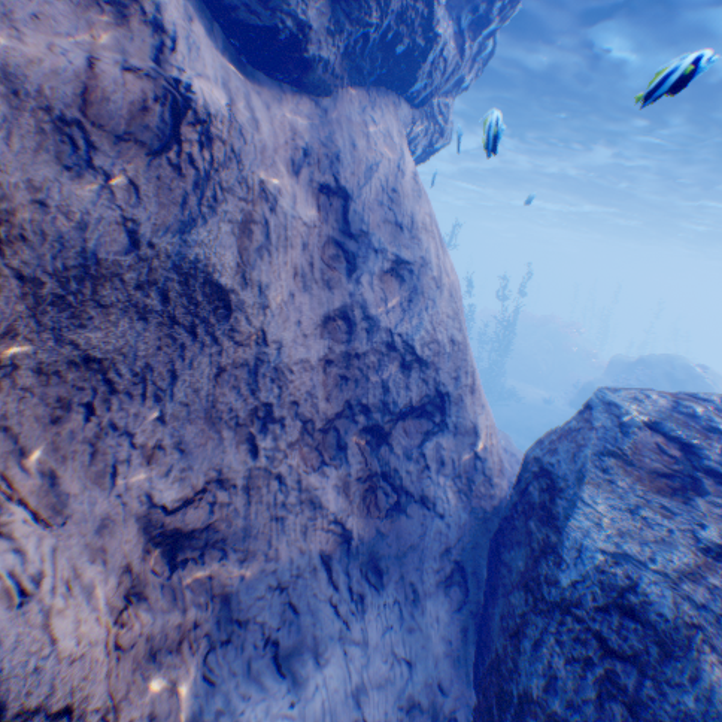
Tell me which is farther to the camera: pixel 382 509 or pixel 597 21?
pixel 597 21

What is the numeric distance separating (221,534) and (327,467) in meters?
1.32

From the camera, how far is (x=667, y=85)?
279 centimetres

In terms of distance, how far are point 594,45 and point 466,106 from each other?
7.23 metres

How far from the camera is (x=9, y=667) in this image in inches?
107

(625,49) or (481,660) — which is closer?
(481,660)

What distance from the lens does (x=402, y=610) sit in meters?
5.59

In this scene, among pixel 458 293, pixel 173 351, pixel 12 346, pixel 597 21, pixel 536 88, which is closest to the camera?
pixel 12 346

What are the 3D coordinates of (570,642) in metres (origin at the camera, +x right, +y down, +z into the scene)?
(1.57, 2.09, 3.59)

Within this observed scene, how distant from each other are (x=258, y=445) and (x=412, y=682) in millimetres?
3056

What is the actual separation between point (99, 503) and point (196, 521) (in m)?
0.88

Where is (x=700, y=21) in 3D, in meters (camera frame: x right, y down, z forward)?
(7.34, -7.33, 9.45)

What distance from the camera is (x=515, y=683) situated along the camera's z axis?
368 cm

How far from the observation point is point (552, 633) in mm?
3618

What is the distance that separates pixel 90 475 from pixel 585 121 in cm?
1925

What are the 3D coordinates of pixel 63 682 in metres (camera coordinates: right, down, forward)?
(-1.66, 1.79, 2.91)

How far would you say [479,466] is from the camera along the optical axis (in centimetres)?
645

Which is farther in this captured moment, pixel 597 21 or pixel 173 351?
pixel 597 21

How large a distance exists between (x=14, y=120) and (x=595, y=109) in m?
17.5

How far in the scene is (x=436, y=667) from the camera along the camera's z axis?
549 centimetres

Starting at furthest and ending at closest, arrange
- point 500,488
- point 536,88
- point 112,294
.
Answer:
point 536,88 → point 500,488 → point 112,294

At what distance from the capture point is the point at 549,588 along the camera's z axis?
3900mm

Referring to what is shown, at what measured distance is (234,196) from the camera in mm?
4433
